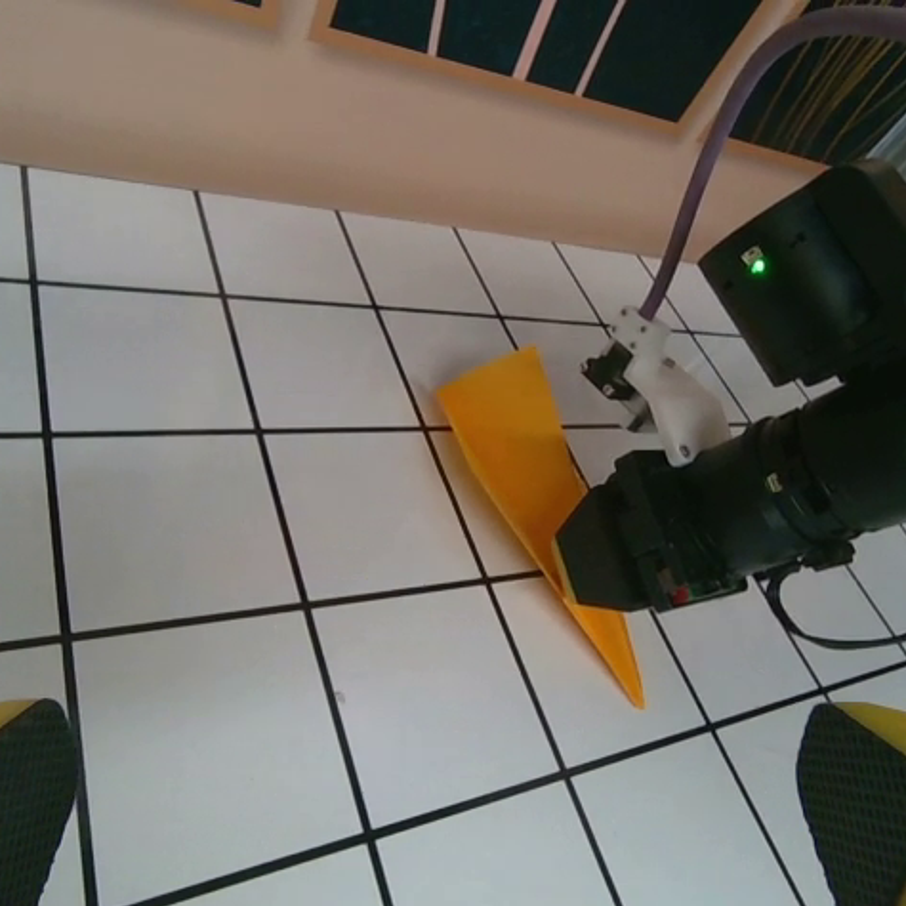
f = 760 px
How far must the arm move sideways so the gripper is aligned with the thin orange-yellow paper sheet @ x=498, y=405 (cm)? A rough figure will do.

right by 4

Could you estimate how far the thin orange-yellow paper sheet is from the camera (cm)? A rough figure will do. Number only.

45

